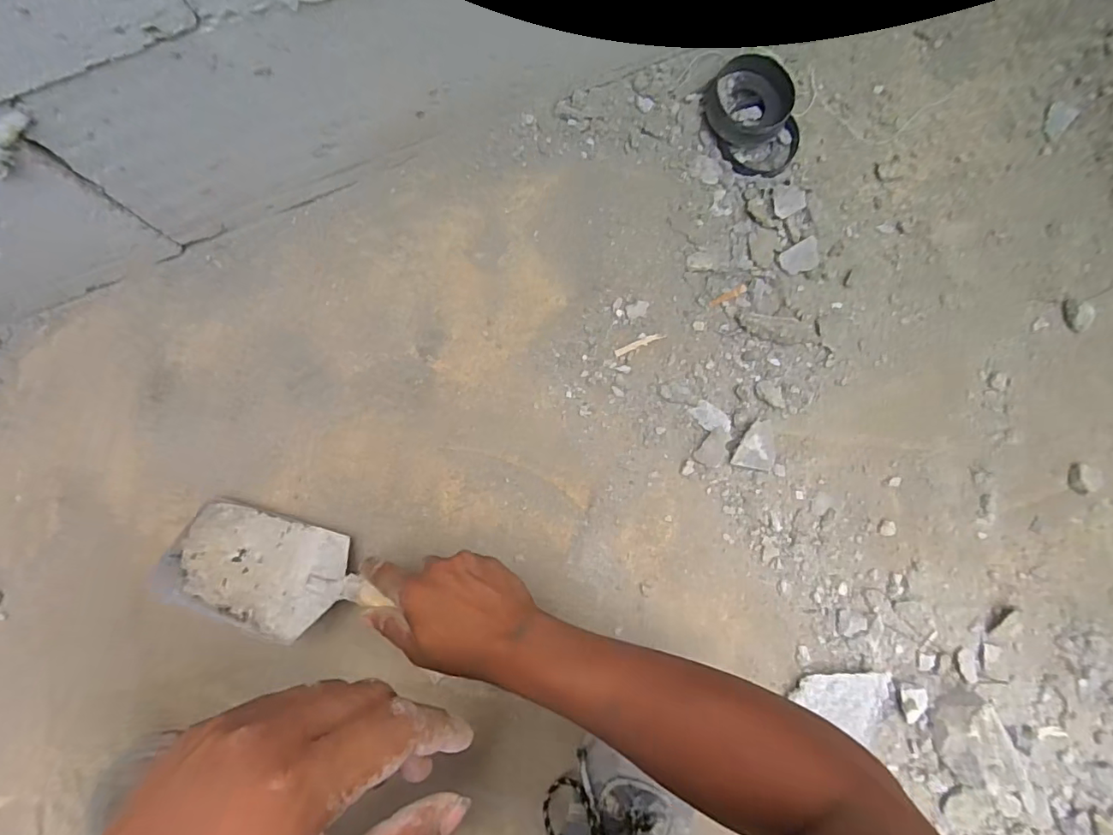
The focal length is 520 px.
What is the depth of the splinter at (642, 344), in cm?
53.1
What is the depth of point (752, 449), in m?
0.511
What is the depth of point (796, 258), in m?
0.544
